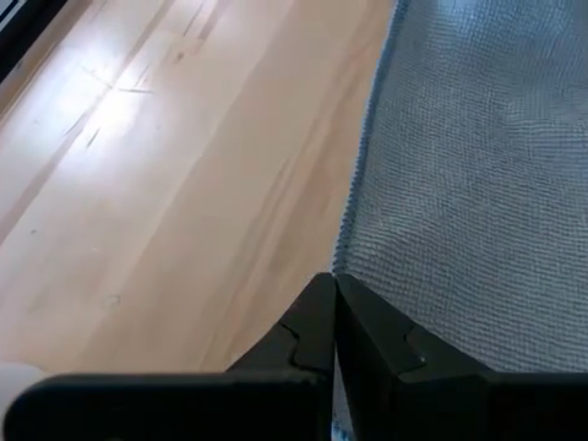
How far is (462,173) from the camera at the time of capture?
0.536ft

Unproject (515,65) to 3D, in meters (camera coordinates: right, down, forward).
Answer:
(0.101, -0.071, 0.178)

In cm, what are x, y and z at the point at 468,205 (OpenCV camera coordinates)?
(7.0, -0.6, 15.8)

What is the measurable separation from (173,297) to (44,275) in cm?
7.9

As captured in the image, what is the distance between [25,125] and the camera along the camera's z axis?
0.26 meters

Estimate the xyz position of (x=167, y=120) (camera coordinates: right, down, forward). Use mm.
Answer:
(-74, -58, 233)

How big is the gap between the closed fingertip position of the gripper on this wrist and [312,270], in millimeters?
67

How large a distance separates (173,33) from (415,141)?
183 mm

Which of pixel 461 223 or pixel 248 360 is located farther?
pixel 461 223

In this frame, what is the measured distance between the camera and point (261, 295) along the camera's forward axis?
177 millimetres

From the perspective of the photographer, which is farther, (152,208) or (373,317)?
(152,208)

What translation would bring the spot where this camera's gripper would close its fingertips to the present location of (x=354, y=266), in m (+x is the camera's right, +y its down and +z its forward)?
(0.010, -0.003, 0.039)

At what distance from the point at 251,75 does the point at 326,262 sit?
12.3cm

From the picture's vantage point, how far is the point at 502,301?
0.468ft

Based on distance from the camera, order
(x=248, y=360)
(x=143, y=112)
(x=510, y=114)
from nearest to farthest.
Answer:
(x=248, y=360) → (x=510, y=114) → (x=143, y=112)

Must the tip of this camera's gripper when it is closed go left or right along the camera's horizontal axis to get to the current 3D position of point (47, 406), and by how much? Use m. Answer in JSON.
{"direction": "left", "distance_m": 0.034}

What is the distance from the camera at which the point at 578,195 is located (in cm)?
15.1

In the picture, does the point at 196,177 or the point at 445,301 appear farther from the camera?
the point at 196,177

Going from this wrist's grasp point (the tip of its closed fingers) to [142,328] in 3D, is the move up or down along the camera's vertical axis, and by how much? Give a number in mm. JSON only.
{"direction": "down", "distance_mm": 30}

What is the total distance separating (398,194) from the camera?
0.530 feet

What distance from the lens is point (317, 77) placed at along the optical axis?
218 mm

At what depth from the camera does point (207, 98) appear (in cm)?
23.2

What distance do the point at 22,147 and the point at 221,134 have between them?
0.14 m

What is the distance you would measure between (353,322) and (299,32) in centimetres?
20.4

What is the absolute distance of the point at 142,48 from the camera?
265 millimetres

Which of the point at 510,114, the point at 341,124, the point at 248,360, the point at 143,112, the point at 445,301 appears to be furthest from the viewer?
the point at 143,112

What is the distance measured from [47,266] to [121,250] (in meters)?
0.04
